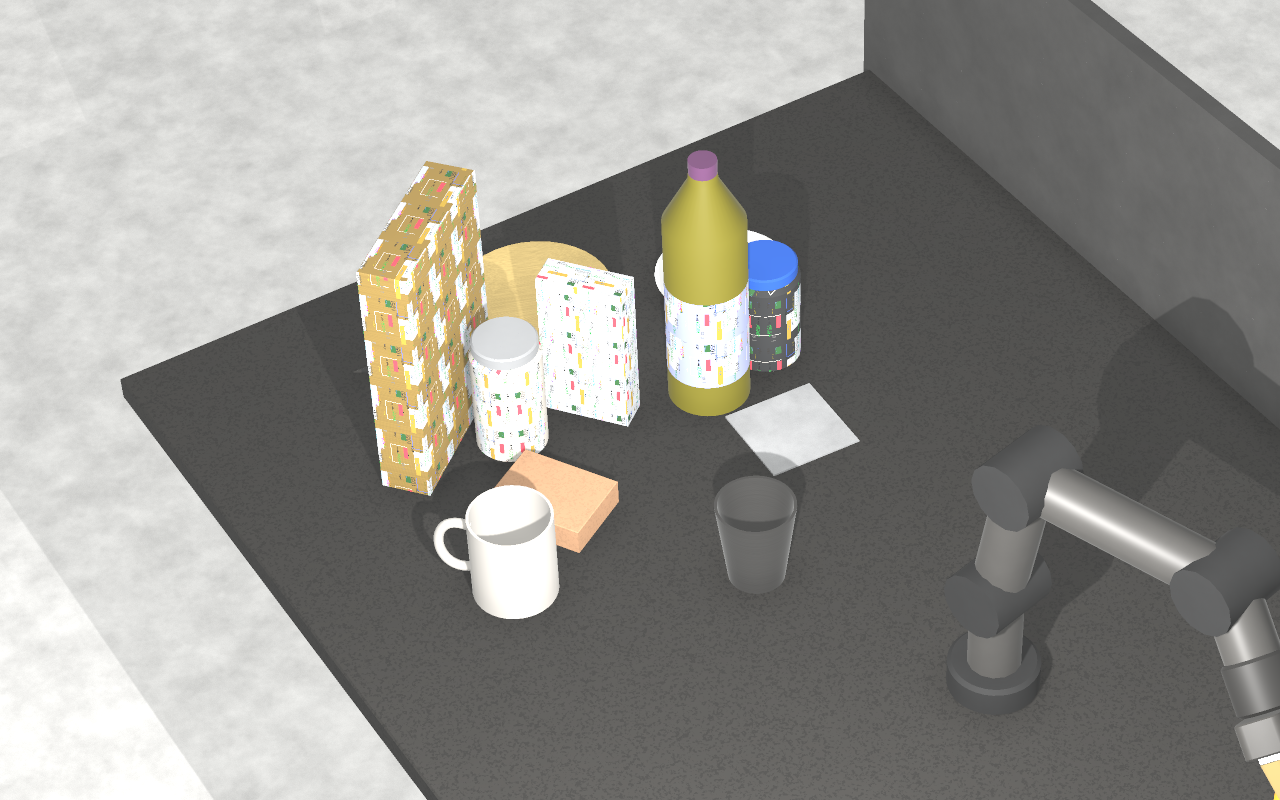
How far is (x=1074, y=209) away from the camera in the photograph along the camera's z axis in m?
3.620

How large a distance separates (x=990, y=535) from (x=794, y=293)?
0.530 metres

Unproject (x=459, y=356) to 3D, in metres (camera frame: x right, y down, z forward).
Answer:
(-0.187, -0.045, 3.401)

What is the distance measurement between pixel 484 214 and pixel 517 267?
3.865 ft

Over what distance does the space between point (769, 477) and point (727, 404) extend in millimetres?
221

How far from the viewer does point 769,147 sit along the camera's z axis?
12.492ft

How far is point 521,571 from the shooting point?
10.579ft

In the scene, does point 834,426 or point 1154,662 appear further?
point 834,426

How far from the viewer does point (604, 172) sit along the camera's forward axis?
488.2 cm

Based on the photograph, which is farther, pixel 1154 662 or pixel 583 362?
pixel 583 362

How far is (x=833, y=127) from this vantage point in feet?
12.569

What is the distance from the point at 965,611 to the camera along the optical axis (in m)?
3.085

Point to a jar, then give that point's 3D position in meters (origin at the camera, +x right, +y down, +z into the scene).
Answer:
(508, 388), at (-0.134, -0.012, 3.356)

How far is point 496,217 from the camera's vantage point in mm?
4814

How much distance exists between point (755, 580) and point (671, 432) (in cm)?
25.6

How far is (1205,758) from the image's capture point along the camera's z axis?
3.102 meters

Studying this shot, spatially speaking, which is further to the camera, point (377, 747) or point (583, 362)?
point (377, 747)

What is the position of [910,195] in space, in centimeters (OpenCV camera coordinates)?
(30.7, -23.2, 373.4)
